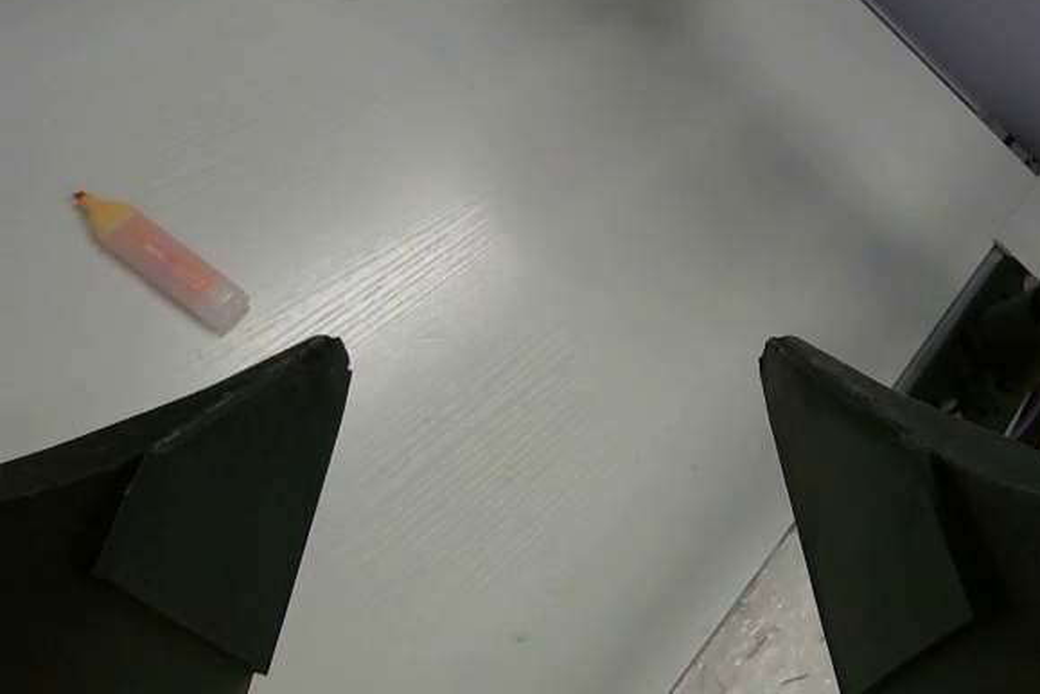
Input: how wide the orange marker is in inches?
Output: About 1 inch
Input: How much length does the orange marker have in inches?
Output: About 4 inches
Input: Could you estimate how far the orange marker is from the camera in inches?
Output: About 14 inches
